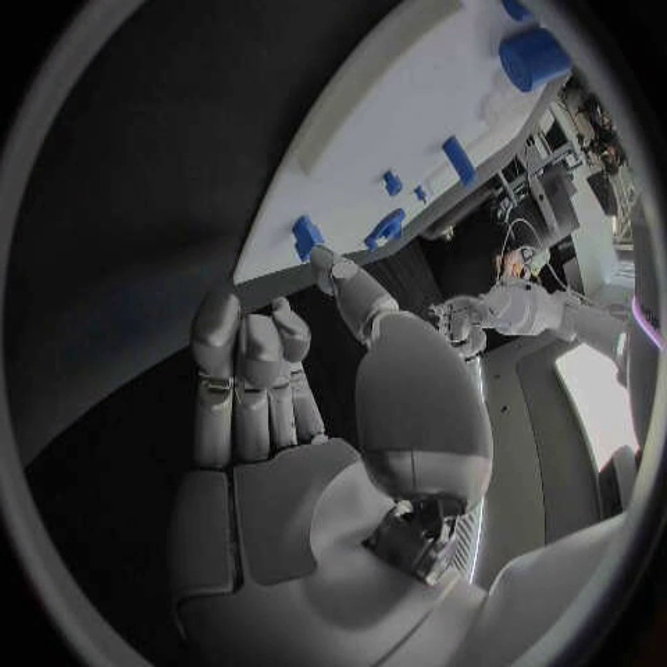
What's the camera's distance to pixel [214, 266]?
12.6 cm or so.
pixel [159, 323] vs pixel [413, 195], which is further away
Probably pixel [413, 195].
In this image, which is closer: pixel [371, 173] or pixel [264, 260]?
Pixel [371, 173], by the look of it.
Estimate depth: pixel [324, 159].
Estimated at 7.8 cm.
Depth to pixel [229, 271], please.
Its depth is about 14.8 cm.
